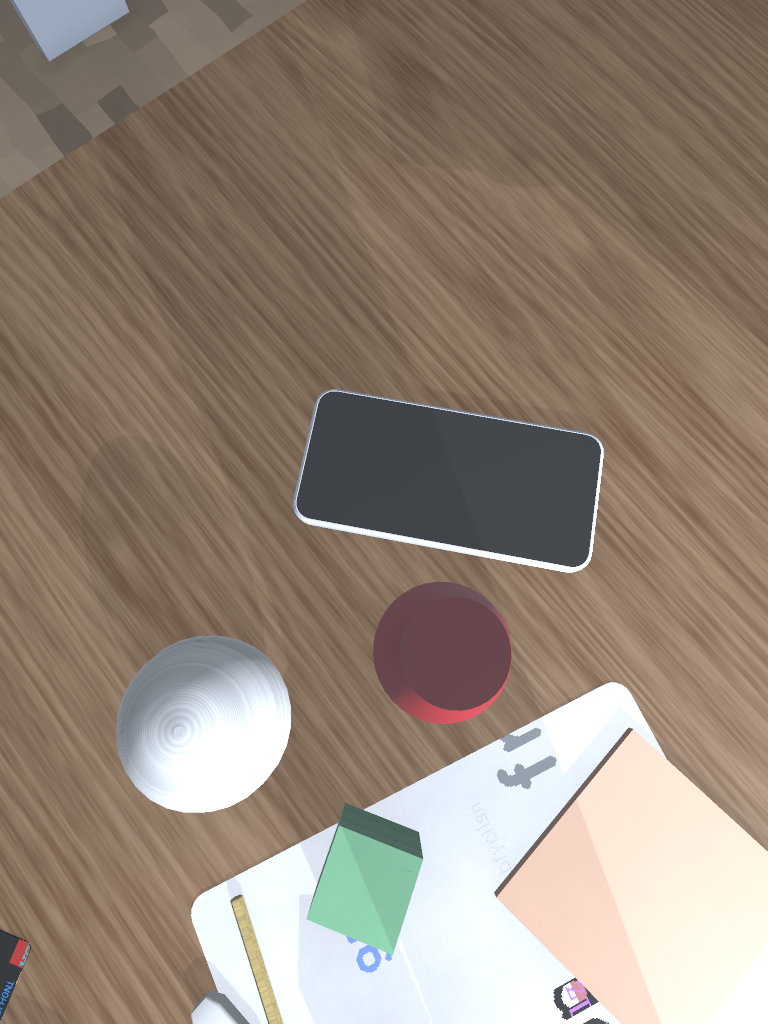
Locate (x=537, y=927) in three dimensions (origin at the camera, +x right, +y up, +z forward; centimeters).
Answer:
(6.7, -18.1, 26.5)

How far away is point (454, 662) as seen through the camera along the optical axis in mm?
163

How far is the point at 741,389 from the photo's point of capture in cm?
32.4

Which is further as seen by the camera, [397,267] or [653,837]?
[397,267]

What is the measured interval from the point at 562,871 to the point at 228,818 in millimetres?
153

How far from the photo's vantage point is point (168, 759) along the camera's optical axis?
22.2cm

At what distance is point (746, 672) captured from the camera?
0.29 metres

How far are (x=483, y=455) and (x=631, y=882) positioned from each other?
0.674 ft

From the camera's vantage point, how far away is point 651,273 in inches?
13.37

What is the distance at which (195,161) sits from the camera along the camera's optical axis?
358mm

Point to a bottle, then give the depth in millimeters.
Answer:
(442, 652), 164 millimeters

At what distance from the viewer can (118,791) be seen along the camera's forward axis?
0.28 metres

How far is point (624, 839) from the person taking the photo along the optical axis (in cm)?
27.2

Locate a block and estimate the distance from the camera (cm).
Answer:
(367, 879), 24.2 cm

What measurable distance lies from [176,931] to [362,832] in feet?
0.34

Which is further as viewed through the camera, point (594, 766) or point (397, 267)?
point (397, 267)

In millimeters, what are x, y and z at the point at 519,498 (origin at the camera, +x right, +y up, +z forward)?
(68, 7, 304)

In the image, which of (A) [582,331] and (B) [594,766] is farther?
(A) [582,331]

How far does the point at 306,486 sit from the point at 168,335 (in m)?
0.12
